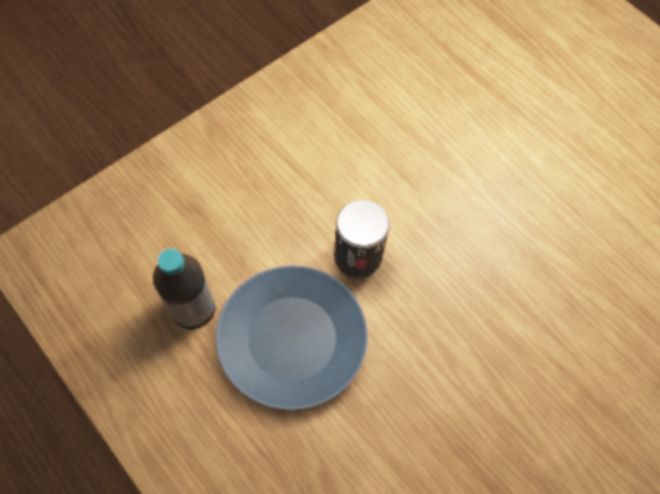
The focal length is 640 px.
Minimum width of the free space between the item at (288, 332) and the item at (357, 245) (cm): 1.8
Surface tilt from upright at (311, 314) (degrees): 90
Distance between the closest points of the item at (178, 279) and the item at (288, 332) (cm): 1.3
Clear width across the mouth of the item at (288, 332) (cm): 21.1
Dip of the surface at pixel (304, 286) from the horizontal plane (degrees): 20
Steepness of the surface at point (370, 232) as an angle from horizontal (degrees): 1
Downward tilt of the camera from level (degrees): 63
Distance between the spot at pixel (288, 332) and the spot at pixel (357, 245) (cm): 16.7
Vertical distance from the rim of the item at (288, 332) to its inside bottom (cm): 1.7
